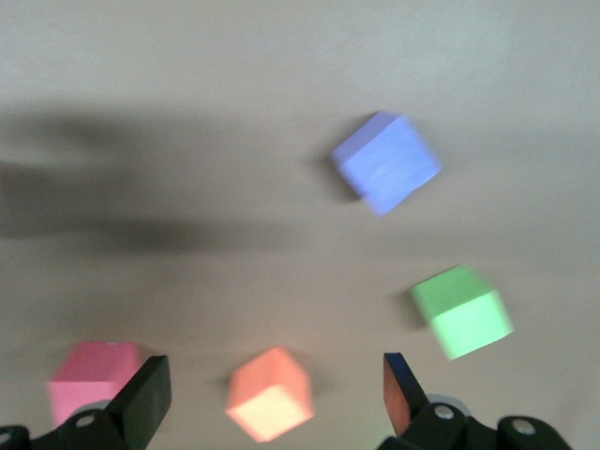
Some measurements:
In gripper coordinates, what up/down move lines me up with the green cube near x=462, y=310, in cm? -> 4 down
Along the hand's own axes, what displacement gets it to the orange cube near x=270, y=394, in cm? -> 2 left, 13 down, 19 forward
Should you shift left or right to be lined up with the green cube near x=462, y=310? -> right
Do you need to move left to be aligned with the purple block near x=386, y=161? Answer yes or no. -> No
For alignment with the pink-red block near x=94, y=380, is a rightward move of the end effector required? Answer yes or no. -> No
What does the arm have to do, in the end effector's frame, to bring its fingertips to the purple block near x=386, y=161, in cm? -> 8 right, 10 up, 14 forward
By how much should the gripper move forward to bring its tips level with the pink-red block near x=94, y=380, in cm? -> 17
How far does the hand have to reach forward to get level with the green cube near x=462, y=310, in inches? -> 7
